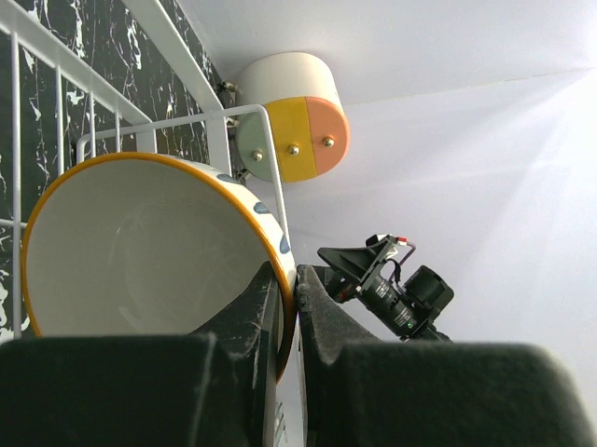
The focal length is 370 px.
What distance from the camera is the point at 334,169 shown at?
96.6 cm

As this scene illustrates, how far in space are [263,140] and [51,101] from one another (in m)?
0.520

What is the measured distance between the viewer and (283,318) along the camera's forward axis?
0.118 meters

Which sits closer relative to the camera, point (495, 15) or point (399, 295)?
point (399, 295)

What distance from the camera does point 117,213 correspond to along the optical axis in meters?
0.154

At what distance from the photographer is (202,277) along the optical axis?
0.164 m

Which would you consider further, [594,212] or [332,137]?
[594,212]

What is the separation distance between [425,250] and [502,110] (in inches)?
16.65

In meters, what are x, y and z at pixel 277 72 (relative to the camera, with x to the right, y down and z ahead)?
(-0.028, -0.308, 0.730)

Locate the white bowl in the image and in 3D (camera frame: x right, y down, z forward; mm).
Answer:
(140, 250), at (-68, 11, 163)

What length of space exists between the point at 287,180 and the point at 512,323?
62.1cm

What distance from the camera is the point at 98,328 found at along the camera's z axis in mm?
160

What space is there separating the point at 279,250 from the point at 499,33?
0.883 meters

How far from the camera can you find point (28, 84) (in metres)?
0.224

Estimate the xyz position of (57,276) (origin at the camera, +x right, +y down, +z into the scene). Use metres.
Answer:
(-0.097, 0.021, 0.150)

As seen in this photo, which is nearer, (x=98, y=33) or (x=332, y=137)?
(x=98, y=33)

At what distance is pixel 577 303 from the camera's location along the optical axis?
82.6 centimetres

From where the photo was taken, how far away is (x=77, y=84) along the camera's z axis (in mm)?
198
